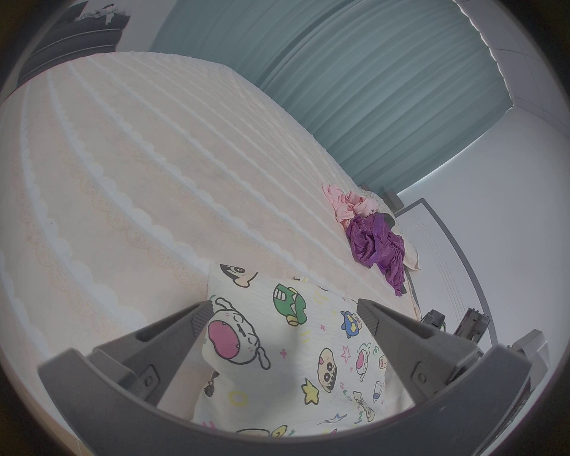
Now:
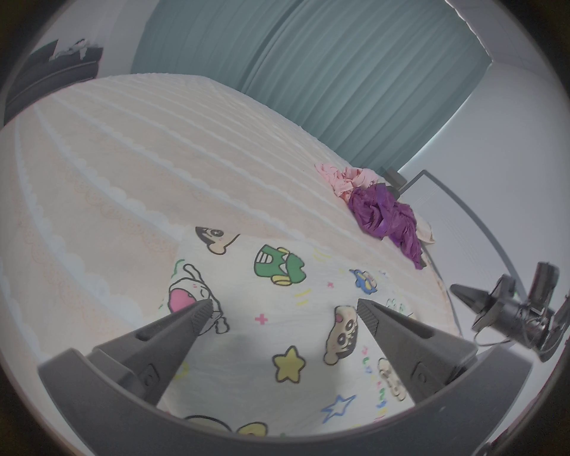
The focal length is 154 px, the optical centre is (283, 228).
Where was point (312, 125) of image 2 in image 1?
[324, 133]
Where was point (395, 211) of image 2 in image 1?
[387, 241]
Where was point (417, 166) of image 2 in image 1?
[417, 193]
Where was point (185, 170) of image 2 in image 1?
[207, 193]
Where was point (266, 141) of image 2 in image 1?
[282, 156]
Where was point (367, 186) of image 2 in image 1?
[367, 215]
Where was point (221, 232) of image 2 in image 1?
[243, 270]
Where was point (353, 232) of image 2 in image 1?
[346, 261]
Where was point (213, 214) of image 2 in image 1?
[234, 247]
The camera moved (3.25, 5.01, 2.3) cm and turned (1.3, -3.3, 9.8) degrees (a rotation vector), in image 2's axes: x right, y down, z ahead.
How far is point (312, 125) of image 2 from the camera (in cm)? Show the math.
In image 1: (324, 133)
Lens distortion: too large to triangulate
Estimated depth ≈ 125.8 cm
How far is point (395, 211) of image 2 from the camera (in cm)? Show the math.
In image 1: (387, 241)
Lens distortion: too large to triangulate
Estimated depth ≈ 46.1 cm
